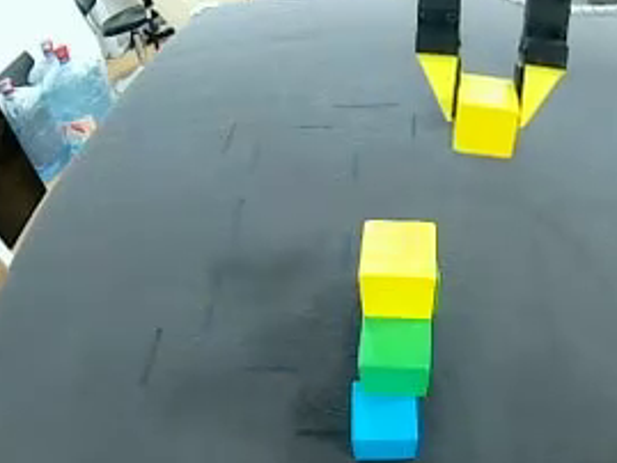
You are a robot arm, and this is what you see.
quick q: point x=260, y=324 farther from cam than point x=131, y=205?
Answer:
no
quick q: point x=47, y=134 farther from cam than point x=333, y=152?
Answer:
yes
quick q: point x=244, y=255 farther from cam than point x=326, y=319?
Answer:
yes
